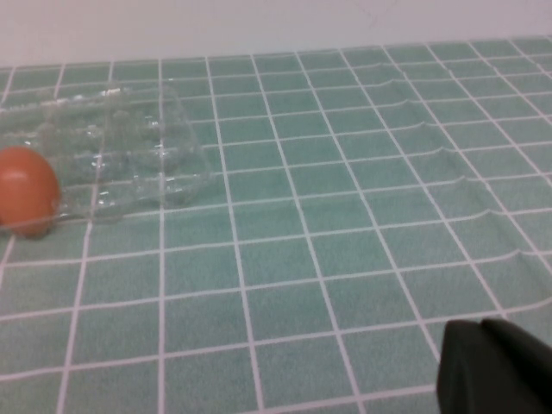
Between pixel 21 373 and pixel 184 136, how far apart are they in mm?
225

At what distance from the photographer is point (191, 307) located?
0.313 metres

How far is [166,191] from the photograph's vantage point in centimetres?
38.6

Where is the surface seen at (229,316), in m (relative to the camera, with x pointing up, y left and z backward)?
(-0.062, 0.023, -0.309)

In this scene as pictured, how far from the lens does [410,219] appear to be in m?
0.378

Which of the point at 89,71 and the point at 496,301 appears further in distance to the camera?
the point at 89,71

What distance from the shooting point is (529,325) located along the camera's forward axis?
0.319m

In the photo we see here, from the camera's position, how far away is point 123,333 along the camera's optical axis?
299mm

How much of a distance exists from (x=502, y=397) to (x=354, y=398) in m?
0.207

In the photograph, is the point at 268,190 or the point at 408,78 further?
the point at 408,78

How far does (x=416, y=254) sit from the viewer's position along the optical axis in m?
0.354

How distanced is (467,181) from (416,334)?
0.521 ft

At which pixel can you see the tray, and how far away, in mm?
(130, 147), 424 mm

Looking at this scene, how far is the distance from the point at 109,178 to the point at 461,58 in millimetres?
399

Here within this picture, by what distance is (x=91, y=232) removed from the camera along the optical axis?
35.3 centimetres

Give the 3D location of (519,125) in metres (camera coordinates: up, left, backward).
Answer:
(0.080, -0.229, -0.477)

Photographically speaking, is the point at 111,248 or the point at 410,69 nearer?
the point at 111,248

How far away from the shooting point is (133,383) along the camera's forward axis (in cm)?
27.7
